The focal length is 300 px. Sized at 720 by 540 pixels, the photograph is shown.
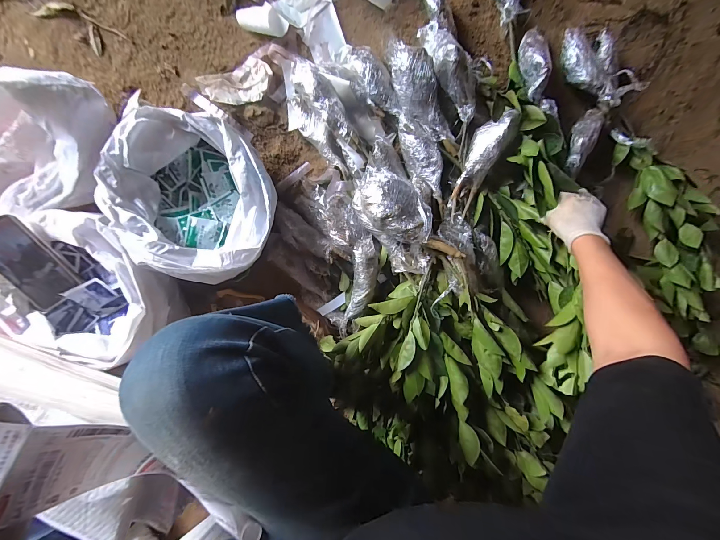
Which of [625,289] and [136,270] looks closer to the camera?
[625,289]

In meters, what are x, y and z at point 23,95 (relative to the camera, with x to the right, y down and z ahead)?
(-0.490, -0.254, 0.440)

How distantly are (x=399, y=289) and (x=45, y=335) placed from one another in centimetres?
63.5

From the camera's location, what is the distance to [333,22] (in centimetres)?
62.9

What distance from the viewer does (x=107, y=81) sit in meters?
0.623

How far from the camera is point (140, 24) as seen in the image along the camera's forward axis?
61.8 cm

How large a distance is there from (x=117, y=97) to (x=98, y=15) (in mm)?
153

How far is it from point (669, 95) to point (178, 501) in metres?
1.232

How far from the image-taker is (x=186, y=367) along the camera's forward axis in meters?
0.248

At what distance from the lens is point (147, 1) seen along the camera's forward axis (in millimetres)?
611

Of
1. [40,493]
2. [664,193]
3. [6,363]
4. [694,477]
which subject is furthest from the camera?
[664,193]

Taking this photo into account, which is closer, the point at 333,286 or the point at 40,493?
the point at 40,493

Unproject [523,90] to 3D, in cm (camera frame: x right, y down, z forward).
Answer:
(32.2, -35.4, 59.6)

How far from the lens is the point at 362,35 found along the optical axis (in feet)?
2.085

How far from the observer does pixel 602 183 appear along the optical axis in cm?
67.3

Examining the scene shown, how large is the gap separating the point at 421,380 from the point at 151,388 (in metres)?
0.449

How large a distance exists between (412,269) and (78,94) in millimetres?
643

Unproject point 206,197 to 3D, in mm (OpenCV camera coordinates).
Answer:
(-300, -141, 590)

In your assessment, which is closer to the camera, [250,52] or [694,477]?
[694,477]

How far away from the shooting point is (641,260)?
2.179ft

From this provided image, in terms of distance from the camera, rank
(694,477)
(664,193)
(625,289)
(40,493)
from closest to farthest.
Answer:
1. (694,477)
2. (40,493)
3. (625,289)
4. (664,193)

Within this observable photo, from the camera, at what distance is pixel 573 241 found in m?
0.494

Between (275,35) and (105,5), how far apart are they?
33.8cm
